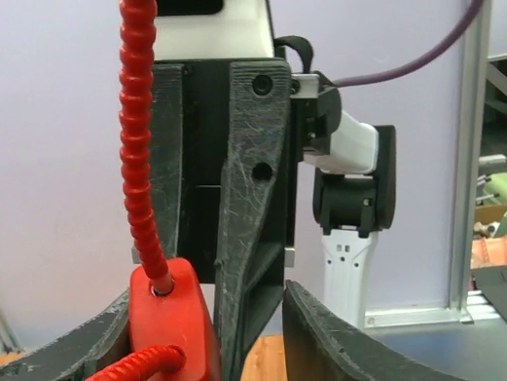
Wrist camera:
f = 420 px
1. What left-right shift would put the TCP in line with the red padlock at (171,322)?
The left-right offset of the red padlock at (171,322) with respect to the end effector is 1.1 cm left.
